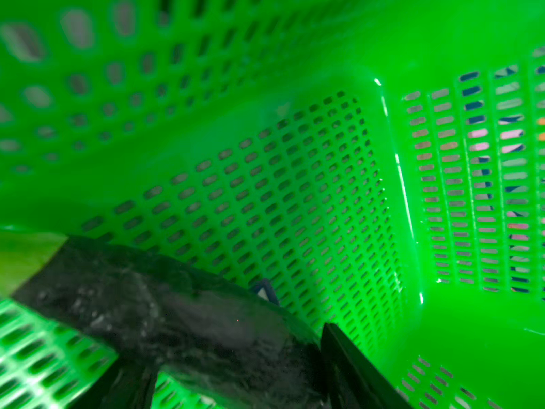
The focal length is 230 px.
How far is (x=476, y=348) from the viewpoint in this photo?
177mm

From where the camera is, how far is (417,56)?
0.14m

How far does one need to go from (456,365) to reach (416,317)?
35mm

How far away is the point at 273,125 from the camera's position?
4.63 inches

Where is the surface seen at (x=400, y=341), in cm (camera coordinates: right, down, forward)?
(9.9, 10.0, 19.2)

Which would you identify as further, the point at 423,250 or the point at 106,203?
the point at 423,250

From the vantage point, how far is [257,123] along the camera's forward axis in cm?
11.2

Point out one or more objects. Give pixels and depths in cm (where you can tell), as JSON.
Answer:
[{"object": "eggplant", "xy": [158, 311]}, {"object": "green basket", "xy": [282, 177], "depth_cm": 12.3}]

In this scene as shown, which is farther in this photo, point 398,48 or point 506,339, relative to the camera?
point 506,339

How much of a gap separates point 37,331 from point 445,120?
0.22m

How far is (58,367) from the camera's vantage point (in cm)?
7.3

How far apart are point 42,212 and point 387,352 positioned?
0.23 meters

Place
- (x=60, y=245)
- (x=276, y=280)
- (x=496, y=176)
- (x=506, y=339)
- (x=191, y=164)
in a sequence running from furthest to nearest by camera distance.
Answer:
(x=506, y=339) > (x=496, y=176) > (x=276, y=280) > (x=191, y=164) > (x=60, y=245)

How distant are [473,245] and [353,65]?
0.456ft

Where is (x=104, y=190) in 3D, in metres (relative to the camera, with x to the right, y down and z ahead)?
(-0.063, -0.005, 0.078)

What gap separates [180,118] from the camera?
0.09 meters

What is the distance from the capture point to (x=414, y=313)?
0.666 feet

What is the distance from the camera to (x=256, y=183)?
0.11 meters
